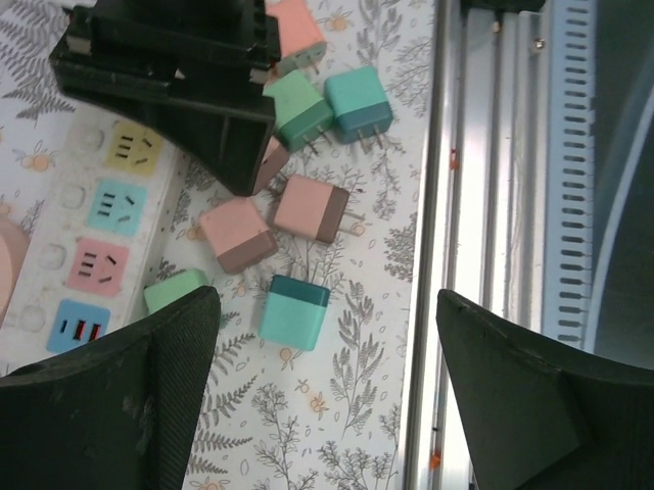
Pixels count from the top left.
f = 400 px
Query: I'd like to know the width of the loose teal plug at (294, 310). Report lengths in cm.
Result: 4.1 centimetres
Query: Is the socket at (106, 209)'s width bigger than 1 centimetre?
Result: yes
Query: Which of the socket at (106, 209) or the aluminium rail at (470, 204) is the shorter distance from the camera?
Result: the socket
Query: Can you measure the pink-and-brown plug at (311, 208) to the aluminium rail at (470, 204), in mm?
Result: 129 millimetres
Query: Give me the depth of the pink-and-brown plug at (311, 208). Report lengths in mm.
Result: 278 millimetres
